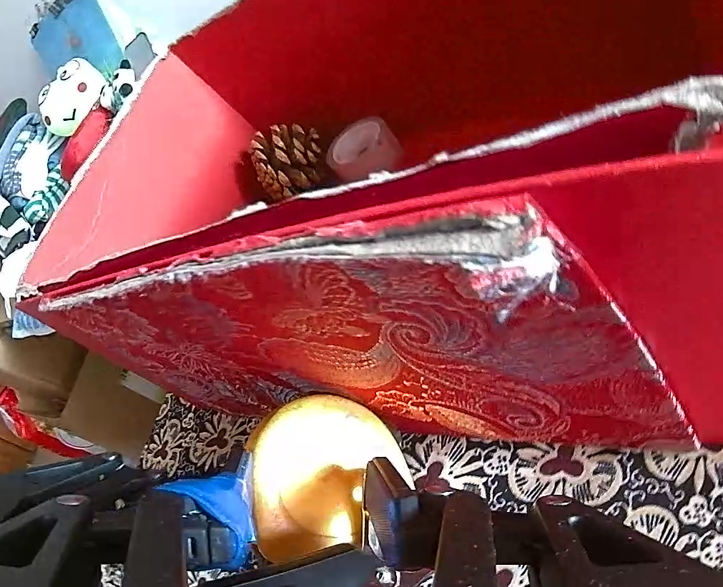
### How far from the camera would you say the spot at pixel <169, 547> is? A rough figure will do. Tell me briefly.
67 millimetres, roughly.

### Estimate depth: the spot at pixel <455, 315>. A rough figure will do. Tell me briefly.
It's 106 millimetres away.

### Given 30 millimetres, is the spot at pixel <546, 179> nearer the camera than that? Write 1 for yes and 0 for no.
0

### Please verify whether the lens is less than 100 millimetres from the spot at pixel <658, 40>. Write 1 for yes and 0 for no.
0

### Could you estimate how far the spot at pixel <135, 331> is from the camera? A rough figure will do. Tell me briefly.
Estimated at 173 millimetres.

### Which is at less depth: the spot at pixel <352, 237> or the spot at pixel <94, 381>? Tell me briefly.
The spot at pixel <352, 237> sits closer.

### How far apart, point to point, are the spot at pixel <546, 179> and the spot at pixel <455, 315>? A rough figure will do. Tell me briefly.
roughly 41 millimetres

